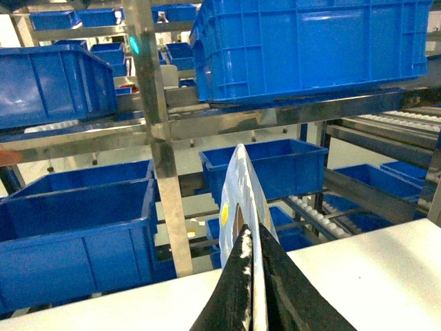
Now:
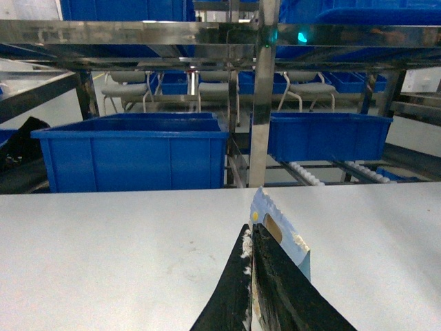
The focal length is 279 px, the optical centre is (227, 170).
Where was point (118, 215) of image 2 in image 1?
out of view
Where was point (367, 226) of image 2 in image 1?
hidden
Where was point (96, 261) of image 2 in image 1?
out of view
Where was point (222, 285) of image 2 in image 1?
on the gripper
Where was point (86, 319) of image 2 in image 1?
out of view
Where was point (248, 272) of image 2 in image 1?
on the gripper
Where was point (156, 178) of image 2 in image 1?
[75, 279]
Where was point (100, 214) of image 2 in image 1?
out of view
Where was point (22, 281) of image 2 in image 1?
out of view
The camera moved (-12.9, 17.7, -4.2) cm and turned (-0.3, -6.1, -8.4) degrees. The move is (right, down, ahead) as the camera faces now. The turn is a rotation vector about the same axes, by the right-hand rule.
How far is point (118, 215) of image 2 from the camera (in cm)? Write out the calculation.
In image 1: out of view, so can't triangulate
Estimated depth ~ 56.8 cm
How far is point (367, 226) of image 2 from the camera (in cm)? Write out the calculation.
In image 1: hidden, so can't triangulate
Estimated depth ~ 54.6 cm
